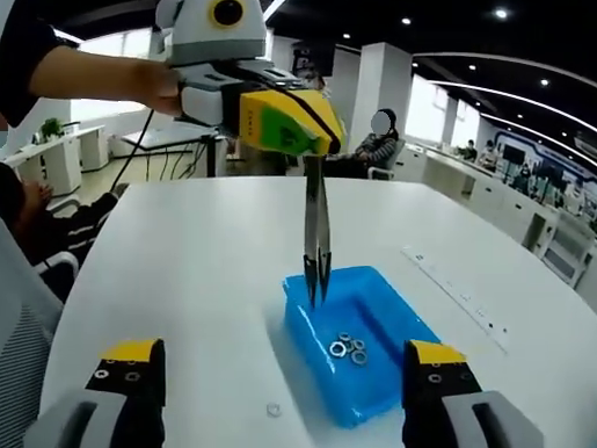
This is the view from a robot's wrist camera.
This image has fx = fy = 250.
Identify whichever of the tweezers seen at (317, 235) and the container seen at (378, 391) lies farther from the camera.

the container

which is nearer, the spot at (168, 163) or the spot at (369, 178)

the spot at (369, 178)

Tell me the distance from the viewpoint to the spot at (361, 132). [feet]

13.6 feet

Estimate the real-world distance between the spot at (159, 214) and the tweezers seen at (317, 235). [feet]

1.4 feet

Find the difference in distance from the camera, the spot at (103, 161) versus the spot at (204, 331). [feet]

9.2 feet

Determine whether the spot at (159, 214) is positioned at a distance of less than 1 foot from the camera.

no

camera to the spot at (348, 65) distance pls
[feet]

13.5 feet

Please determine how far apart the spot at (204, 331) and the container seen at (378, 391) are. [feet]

0.6 feet

